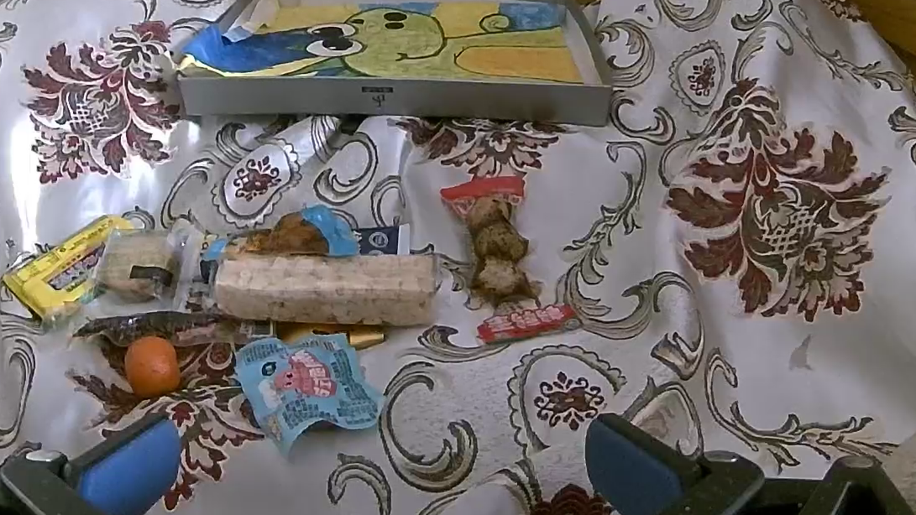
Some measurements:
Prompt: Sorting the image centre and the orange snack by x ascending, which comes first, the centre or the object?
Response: The object

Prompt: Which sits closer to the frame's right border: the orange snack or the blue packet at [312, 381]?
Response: The blue packet

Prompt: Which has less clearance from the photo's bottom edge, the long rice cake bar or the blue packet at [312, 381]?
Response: The blue packet

